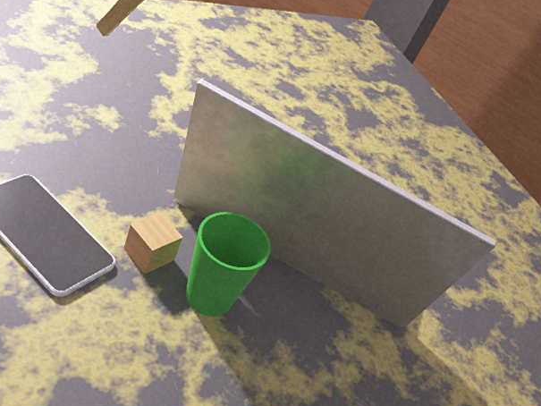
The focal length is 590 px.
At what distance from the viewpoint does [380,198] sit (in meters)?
0.561

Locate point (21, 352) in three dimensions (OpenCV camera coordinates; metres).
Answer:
(-0.219, 0.132, 0.530)

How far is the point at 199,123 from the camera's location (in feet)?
1.968

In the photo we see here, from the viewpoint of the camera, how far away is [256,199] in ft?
2.126

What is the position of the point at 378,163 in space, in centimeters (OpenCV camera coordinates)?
(17.1, -6.3, 93.3)

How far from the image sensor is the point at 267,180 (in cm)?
61.6

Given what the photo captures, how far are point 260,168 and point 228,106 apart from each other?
3.03 inches

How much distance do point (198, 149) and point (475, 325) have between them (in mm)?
416

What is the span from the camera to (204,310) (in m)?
0.616

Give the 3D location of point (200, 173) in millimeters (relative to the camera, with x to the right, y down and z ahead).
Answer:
(-77, -33, 658)

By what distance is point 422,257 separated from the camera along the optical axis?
59.4cm

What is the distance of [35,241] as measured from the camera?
23.82 inches

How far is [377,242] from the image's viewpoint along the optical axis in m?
0.609

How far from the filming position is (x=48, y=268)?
0.589 meters
